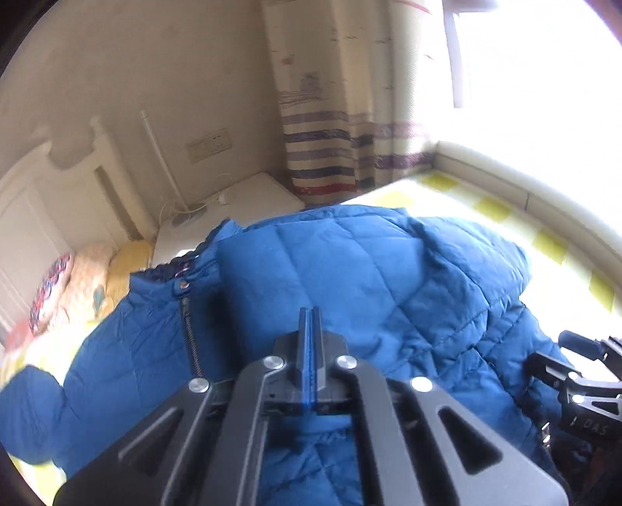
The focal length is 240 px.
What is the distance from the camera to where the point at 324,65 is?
0.50m

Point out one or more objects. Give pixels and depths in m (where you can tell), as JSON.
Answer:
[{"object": "striped curtain", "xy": [331, 136], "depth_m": 0.636}, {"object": "blue quilted jacket", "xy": [389, 273]}, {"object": "white headboard", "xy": [58, 187]}, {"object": "white nightstand", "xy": [241, 199], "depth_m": 0.789}, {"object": "zipper", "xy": [189, 331], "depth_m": 0.204}]

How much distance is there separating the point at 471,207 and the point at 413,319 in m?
0.25

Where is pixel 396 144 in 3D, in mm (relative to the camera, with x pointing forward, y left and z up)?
(349, -141, 186)

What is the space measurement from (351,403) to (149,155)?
973mm

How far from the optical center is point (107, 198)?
2.165 feet

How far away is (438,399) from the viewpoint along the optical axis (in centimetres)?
5.3

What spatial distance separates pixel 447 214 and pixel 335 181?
1.564 feet

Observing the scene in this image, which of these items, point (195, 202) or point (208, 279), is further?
point (195, 202)

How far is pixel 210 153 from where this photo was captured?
2.635 feet

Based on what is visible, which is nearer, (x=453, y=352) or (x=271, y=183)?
(x=453, y=352)

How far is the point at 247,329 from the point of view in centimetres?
13.5

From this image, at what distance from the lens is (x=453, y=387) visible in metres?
0.12

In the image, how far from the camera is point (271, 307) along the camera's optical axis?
0.459 ft

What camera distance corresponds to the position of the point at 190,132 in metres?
0.72

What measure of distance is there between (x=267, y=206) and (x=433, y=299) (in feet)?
2.07

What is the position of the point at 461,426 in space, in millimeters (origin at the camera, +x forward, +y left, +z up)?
(43, -41, -46)

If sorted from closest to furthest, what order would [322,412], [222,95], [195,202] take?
1. [322,412]
2. [222,95]
3. [195,202]
